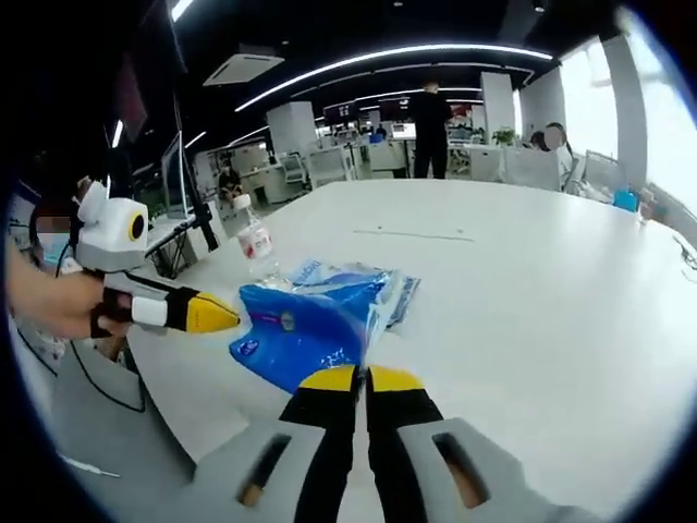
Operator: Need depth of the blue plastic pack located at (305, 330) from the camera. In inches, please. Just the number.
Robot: 6.2
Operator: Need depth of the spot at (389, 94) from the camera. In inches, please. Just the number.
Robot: 170.2
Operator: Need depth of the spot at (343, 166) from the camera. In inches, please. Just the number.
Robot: 106.4
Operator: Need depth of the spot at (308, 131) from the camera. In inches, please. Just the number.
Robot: 189.1
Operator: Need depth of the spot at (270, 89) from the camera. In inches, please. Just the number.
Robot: 141.8
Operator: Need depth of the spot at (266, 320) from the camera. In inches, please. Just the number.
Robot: 7.0
